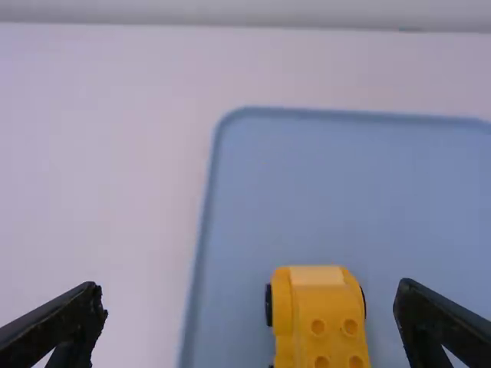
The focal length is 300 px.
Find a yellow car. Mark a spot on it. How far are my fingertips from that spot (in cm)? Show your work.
Where the fingertips would meet: pixel (248, 297), depth: about 9.5 cm
Yellow car: pixel (317, 314), depth: about 15.5 cm
Ahead = object depth - fingertip depth = 15.5 - 9.5 = 6.0 cm
Right of the fingertips: about 3.6 cm
Down from the fingertips: about 3.1 cm
Total distance = sqrt(ahead^2 + right^2 + down^2) = sqrt(6.0^2 + 3.6^2 + 3.1^2) = 7.7 cm
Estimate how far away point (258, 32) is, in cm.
35.7
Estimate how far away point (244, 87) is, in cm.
31.4
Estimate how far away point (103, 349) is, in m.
0.20
